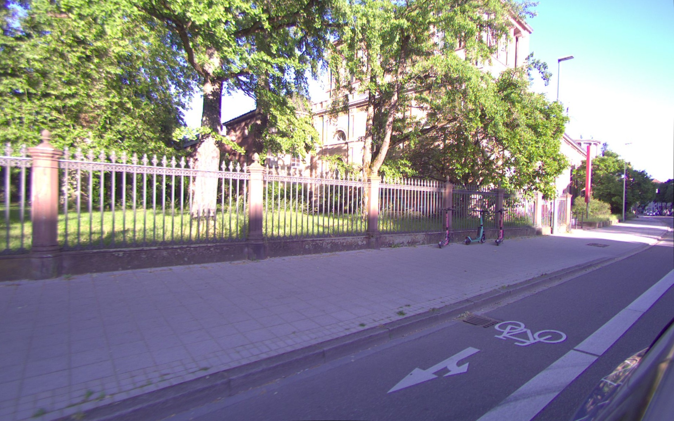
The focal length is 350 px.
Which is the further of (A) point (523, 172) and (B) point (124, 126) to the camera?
(B) point (124, 126)

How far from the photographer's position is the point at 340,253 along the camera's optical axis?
8789mm

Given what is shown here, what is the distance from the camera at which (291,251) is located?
8346 millimetres

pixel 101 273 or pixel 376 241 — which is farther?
pixel 376 241

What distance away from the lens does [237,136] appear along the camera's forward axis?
38017 millimetres

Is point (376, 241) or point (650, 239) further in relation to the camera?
point (650, 239)

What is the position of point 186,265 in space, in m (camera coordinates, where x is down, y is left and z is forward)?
(1.10, 2.82, 6.77)

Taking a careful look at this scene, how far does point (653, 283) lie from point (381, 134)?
34.8 feet

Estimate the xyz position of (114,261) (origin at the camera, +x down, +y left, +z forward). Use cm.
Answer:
(93, 384, 615)

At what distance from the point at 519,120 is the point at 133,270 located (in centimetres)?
1418

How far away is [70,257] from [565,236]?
1805 cm

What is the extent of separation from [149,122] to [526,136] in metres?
25.2

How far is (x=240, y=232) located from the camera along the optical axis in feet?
26.4

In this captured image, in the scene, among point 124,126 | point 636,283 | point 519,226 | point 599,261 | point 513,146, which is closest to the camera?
point 636,283

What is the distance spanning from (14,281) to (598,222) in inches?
1164

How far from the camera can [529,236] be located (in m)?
15.1

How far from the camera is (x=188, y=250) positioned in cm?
692

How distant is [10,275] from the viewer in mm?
5351

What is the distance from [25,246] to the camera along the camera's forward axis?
5508mm

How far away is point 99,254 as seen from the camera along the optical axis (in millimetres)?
6028

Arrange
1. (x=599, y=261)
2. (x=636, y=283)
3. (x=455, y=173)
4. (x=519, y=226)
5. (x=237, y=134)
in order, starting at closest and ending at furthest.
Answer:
(x=636, y=283), (x=599, y=261), (x=519, y=226), (x=455, y=173), (x=237, y=134)

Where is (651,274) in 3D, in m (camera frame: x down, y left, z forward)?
(1.52, -7.38, 8.07)

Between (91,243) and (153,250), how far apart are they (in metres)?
1.06
